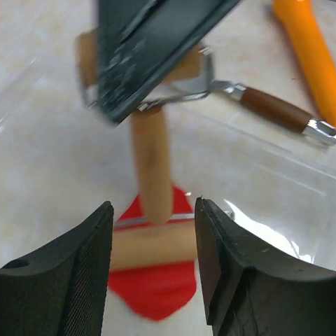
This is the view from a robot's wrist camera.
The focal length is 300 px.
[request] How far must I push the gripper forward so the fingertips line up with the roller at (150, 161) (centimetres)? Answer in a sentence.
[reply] Only counting the approach direction, the roller at (150, 161) is forward of the fingertip plane by 3.7 centimetres.
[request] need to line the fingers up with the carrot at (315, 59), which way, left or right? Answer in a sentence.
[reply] Relative to the gripper, the carrot at (315, 59) is on the right.
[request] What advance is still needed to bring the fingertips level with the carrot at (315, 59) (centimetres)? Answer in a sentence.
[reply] The axial distance from the jaws to the carrot at (315, 59) is 24.9 centimetres.
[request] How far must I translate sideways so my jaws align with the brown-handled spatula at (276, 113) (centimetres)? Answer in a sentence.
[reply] Measured left/right from the fingertips, the brown-handled spatula at (276, 113) sits 13.0 centimetres to the right.
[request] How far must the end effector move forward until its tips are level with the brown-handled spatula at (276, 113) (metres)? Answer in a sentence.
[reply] The forward offset of the brown-handled spatula at (276, 113) from the gripper's fingertips along the gripper's pointing direction is 0.179 metres.
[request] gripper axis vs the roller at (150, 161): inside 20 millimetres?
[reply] Yes.
